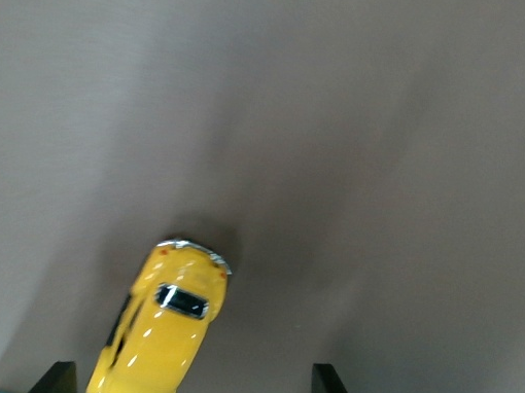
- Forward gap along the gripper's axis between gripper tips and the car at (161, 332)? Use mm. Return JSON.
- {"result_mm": 26}
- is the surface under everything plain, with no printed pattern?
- Yes, it's a plain greyish surface.
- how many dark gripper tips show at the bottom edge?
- two
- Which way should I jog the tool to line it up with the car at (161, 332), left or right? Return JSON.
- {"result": "left"}
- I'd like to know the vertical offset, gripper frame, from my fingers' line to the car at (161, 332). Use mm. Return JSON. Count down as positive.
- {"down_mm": -7}
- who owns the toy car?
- can't tell from the photo
